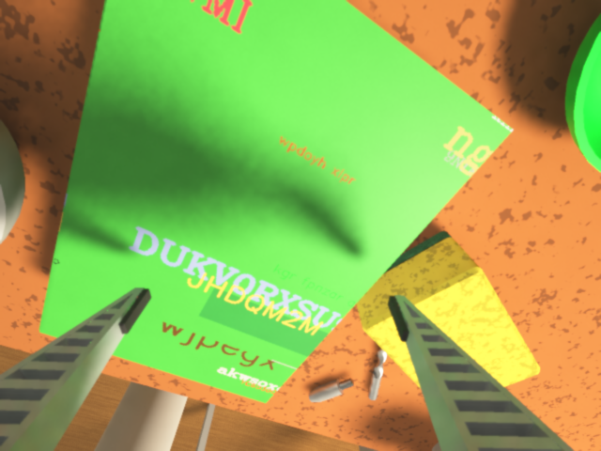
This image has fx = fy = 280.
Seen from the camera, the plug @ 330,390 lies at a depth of 214 mm.
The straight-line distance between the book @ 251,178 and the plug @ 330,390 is 182 mm.
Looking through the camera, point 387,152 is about 103 mm away.
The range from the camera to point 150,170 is 105 mm.
